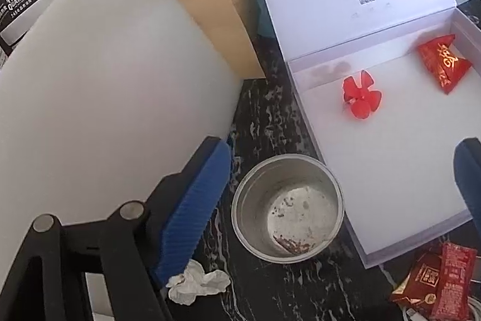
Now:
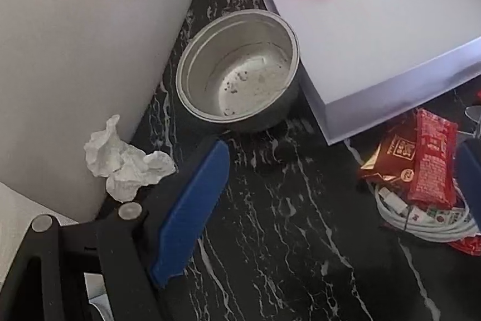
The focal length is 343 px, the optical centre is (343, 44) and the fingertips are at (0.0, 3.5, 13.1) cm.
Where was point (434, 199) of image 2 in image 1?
[451, 317]
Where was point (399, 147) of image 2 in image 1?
[425, 275]
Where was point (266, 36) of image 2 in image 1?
[310, 173]
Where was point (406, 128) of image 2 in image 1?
[432, 256]
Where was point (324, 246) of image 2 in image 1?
out of view
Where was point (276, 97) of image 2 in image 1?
[323, 247]
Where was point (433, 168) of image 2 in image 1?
[452, 294]
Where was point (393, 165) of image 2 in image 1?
[419, 290]
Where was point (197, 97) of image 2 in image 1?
[250, 231]
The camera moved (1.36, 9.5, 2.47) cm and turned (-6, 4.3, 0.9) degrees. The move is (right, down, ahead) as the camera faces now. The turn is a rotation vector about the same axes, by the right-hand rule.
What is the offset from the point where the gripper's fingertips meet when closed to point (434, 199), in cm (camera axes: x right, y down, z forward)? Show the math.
Match in image 1: (451, 317)
Lens distortion: too large to triangulate
Depth by eye ≈ 20.6 cm
Right of the camera ≈ 6.1 cm
Down from the camera ≈ 10.3 cm
Offset = (right, down, depth) − fingertips = (6.1, 10.3, 20.6) − (0.0, 3.5, 13.1) = (6.1, 6.8, 7.5) cm
Between the fingers? no
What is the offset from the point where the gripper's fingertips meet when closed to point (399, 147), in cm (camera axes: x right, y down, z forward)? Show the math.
Match in image 1: (425, 275)
Lens distortion: too large to triangulate
Depth by eye ≈ 23.5 cm
Right of the camera ≈ 4.0 cm
Down from the camera ≈ 7.3 cm
Offset = (right, down, depth) − fingertips = (4.0, 7.3, 23.5) − (0.0, 3.5, 13.1) = (4.0, 3.8, 10.4) cm
Between the fingers? no
